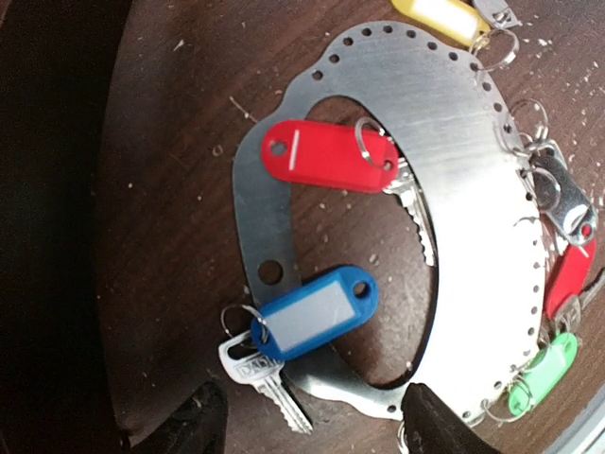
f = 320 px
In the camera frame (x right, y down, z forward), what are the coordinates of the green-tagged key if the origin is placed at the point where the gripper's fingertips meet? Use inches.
4.5, 0.3, 0.8
